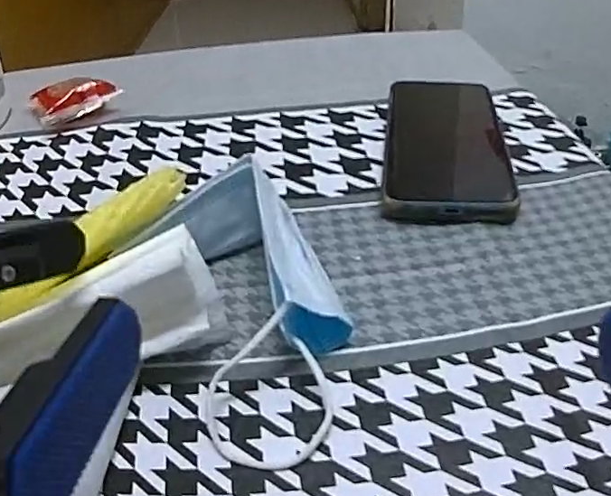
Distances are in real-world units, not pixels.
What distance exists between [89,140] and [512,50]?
122.8cm

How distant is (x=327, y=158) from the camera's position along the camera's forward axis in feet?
1.174

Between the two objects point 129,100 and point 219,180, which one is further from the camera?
point 129,100

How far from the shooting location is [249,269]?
279mm

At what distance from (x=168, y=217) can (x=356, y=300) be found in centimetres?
9.6

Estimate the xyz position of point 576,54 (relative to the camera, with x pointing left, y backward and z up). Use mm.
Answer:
(-738, -1314, 510)

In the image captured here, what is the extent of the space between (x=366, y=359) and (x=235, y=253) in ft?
0.313

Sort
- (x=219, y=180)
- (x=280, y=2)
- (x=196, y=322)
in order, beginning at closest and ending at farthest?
(x=196, y=322) < (x=219, y=180) < (x=280, y=2)

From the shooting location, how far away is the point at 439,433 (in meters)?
0.199

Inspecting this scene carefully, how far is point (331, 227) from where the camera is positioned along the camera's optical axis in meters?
0.301

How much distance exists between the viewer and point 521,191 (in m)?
0.314

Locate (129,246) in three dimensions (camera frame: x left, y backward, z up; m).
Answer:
(0.078, -0.237, -0.001)

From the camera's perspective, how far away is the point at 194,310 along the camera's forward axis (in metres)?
0.215

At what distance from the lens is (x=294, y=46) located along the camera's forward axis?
0.524 m

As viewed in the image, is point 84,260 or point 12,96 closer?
point 84,260

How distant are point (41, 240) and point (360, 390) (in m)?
0.132

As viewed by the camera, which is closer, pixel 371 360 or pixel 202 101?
pixel 371 360

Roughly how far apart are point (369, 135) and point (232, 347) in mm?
197

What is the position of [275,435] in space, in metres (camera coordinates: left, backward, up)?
(0.013, -0.205, -0.072)

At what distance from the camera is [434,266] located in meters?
0.271

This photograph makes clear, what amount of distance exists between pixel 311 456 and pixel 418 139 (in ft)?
0.722

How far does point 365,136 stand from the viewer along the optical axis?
0.377m

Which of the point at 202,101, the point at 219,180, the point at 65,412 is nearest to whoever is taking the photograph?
the point at 65,412
